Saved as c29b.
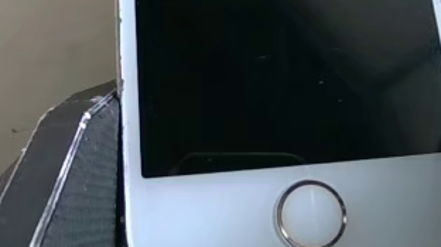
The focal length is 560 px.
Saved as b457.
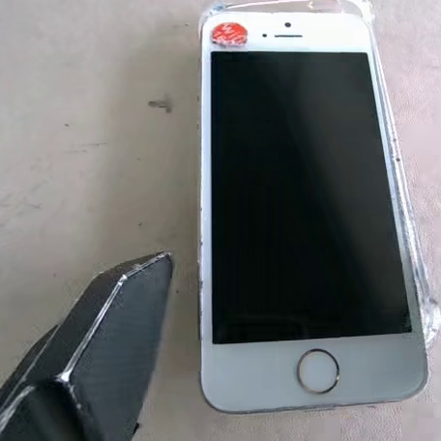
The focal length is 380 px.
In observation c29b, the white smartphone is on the right.
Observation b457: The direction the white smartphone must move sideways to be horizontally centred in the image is left.
